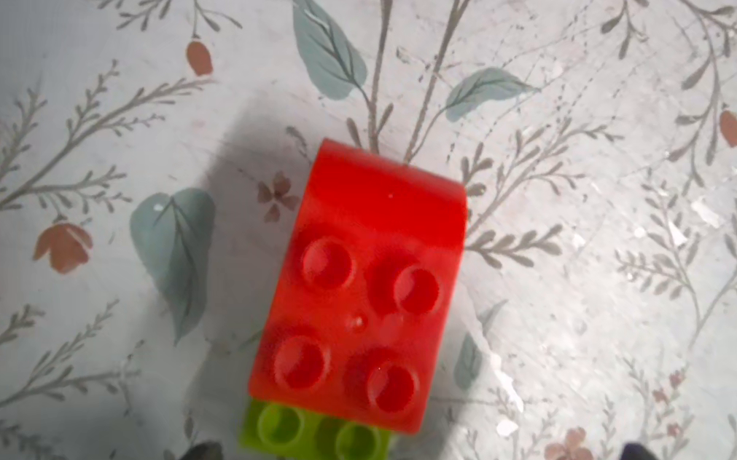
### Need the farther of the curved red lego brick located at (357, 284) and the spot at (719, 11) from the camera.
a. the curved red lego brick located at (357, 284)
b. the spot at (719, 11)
b. the spot at (719, 11)

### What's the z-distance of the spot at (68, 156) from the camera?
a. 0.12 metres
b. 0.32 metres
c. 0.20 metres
a. 0.12 metres

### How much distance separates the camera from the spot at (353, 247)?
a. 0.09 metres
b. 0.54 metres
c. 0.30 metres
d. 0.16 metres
a. 0.09 metres

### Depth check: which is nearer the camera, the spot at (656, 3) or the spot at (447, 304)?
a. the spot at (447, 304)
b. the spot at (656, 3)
a. the spot at (447, 304)

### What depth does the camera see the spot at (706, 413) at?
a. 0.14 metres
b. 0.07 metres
a. 0.14 metres

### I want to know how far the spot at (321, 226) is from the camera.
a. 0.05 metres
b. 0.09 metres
b. 0.09 metres

